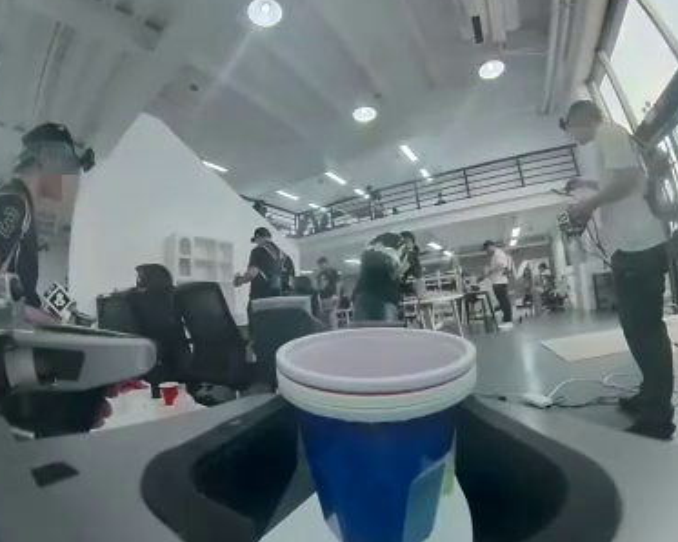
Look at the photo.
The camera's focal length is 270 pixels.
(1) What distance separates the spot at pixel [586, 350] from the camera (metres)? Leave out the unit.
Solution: 2.09
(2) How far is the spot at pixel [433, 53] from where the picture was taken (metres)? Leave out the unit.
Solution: 4.32
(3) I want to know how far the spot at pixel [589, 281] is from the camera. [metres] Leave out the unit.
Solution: 4.13
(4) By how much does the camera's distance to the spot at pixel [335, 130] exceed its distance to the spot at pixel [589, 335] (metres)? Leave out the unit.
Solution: 4.21
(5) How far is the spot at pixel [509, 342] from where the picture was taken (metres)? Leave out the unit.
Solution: 3.15
